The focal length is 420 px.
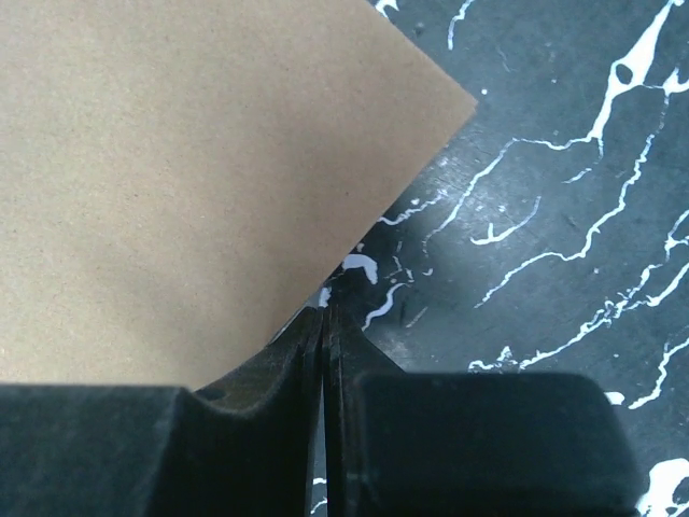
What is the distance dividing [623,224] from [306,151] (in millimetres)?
114

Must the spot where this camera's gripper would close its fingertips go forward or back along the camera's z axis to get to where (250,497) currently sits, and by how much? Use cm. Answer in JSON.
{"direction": "back", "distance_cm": 10.3}

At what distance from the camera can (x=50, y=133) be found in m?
0.15

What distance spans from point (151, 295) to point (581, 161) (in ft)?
0.54

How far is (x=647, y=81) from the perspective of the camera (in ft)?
0.44

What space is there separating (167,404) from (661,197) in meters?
0.17

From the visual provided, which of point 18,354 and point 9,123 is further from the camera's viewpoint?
point 18,354

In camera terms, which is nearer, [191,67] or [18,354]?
[191,67]

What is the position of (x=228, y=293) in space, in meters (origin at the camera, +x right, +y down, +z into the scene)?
(-0.045, 0.012, 0.164)

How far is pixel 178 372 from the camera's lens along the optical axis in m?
0.17

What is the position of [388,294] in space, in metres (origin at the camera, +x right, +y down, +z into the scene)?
(0.016, 0.012, 0.164)

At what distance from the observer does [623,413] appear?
168 mm

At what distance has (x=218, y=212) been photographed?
6.08 inches

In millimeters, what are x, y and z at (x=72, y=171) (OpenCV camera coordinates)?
(-99, -33, 152)

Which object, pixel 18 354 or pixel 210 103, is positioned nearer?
pixel 210 103

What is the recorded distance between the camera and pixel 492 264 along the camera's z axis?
0.16 meters

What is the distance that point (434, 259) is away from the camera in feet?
0.52

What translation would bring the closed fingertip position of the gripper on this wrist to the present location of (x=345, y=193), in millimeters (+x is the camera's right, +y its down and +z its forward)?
(8, -41, 1)

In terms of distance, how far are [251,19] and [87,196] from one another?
0.09 meters

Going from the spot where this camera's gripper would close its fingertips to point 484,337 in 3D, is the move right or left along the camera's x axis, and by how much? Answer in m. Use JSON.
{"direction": "right", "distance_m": 0.062}

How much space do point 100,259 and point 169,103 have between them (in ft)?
0.21

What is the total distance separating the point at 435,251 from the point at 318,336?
0.217 ft

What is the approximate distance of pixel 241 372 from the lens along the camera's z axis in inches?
3.26

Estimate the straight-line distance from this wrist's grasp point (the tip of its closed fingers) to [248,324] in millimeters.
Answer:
37

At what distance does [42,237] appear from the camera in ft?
0.52
